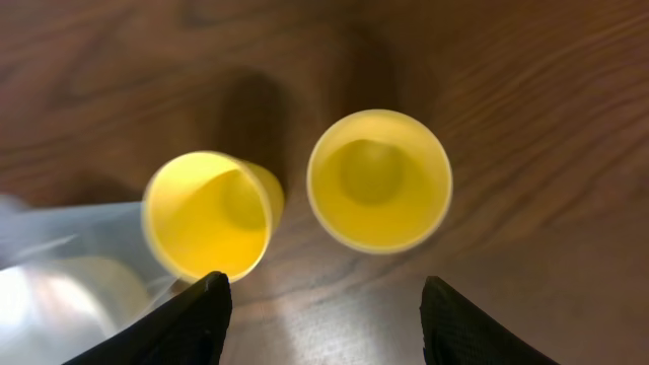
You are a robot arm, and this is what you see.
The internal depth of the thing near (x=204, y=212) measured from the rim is 8.3 cm.
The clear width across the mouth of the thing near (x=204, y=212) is 6.8 cm.
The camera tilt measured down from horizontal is 83 degrees.
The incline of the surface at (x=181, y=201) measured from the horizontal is 87 degrees.
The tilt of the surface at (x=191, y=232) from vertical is 6 degrees.
